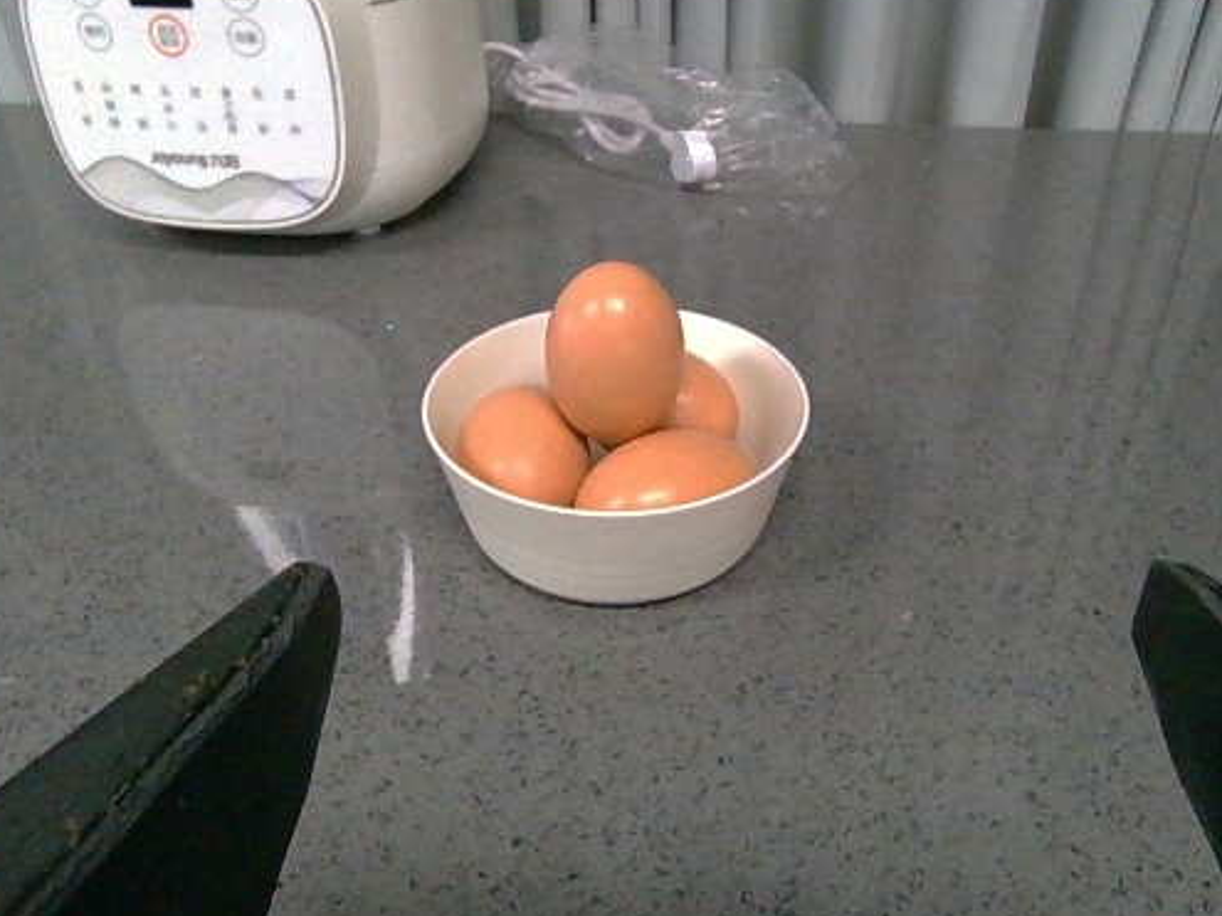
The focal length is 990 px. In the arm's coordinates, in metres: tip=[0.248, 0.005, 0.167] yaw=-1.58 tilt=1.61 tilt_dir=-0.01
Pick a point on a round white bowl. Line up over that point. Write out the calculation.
Round white bowl: at (618, 519)
Where the gripper would land: below the picture
Error right in the picture ≈ -0.016 m
Error up in the picture ≈ 0.132 m
Picture right, in the arm's axes = (cos(yaw), sin(yaw)) = (cos(-1.58), sin(-1.58)) = (-0.009, -1.000)
Picture up, in the arm's axes = (-sin(yaw), cos(yaw)) = (1.000, -0.009)
Move = error right × picture right + error up × picture up = -0.016 × (-0.009, -1.000) + 0.132 × (1.000, -0.009) = (0.132, 0.015) m
Goal = tip + move = (0.248, 0.005) + (0.132, 0.015) = (0.380, 0.020) m
Length of the move = √(0.132² + 0.015²) = 0.133 m
Lined up to begin with (within 0.02 m)? 0.133 ≥ 0.02, so no
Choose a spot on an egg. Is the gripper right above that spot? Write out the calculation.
Egg: at (615, 351)
Where the gripper would land: below the picture
Error right in the picture ≈ -0.018 m
Error up in the picture ≈ 0.174 m
Picture right, in the arm's axes = (cos(yaw), sin(yaw)) = (cos(-1.58), sin(-1.58)) = (-0.009, -1.000)
Picture up, in the arm's axes = (-sin(yaw), cos(yaw)) = (1.000, -0.009)
Move = error right × picture right + error up × picture up = -0.018 × (-0.009, -1.000) + 0.174 × (1.000, -0.009) = (0.174, 0.016) m
Goal = tip + move = (0.248, 0.005) + (0.174, 0.016) = (0.422, 0.021) m
Length of the move = √(0.174² + 0.016²) = 0.175 m
Lined up (within 0.02 m)? 0.175 ≥ 0.02, so no
